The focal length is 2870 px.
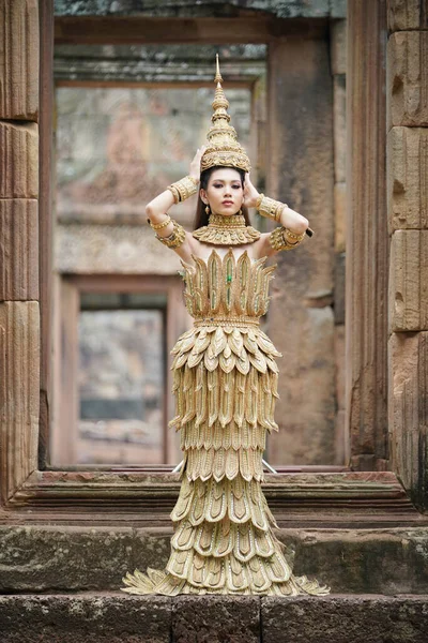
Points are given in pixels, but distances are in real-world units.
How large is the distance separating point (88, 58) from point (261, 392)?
456 inches

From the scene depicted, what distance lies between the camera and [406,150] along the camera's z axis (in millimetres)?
15448

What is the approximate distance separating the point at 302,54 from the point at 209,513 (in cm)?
930

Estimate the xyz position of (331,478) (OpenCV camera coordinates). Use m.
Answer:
(0.64, 0.86, 15.66)

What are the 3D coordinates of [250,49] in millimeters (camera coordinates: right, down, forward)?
(319, -2345, 24787)

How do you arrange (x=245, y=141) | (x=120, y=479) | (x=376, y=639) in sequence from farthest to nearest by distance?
(x=245, y=141) → (x=120, y=479) → (x=376, y=639)

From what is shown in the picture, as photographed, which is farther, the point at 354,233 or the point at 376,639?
the point at 354,233

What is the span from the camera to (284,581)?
13254mm

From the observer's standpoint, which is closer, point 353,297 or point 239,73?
point 353,297

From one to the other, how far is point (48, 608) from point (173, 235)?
193 centimetres

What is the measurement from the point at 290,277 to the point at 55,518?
307 inches

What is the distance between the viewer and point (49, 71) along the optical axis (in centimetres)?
1642

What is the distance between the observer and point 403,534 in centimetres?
1496

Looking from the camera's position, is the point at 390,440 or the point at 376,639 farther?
the point at 390,440

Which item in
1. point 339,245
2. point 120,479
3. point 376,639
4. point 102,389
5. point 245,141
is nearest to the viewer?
point 376,639

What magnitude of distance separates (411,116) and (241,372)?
2.66 meters

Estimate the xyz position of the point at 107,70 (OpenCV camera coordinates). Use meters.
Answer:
(-0.94, -2.23, 25.43)

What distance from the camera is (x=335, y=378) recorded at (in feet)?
73.9

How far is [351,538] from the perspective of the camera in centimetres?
1498

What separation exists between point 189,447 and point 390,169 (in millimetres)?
2752

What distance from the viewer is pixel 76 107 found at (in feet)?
107

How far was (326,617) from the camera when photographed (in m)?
13.0

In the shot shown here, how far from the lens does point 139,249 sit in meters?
32.5
